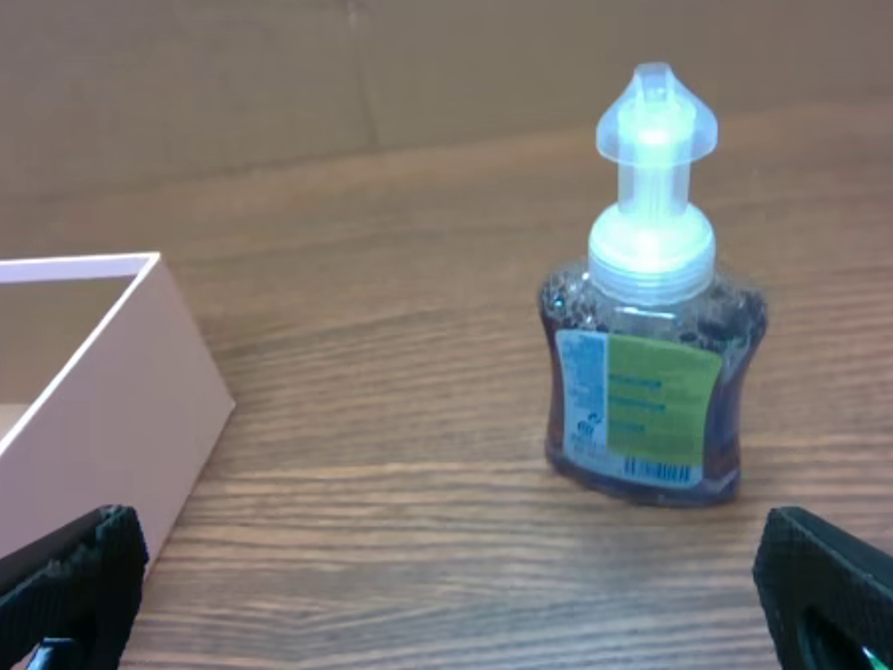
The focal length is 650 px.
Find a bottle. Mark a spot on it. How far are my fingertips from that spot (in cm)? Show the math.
Where the fingertips would meet: pixel (439, 546), depth ~ 9.5 cm
Bottle: pixel (652, 320), depth ~ 22.2 cm
Forward = object depth - fingertip depth = 22.2 - 9.5 = 12.7 cm
Right of the fingertips ~ 7.3 cm
Down from the fingertips ~ -3.1 cm
Straight-line distance = sqrt(forward**2 + right**2 + down**2) = sqrt(12.7**2 + 7.3**2 + (-3.1)**2) = 15.0 cm
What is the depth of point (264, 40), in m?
0.554
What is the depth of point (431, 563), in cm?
27.3
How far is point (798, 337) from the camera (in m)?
0.345
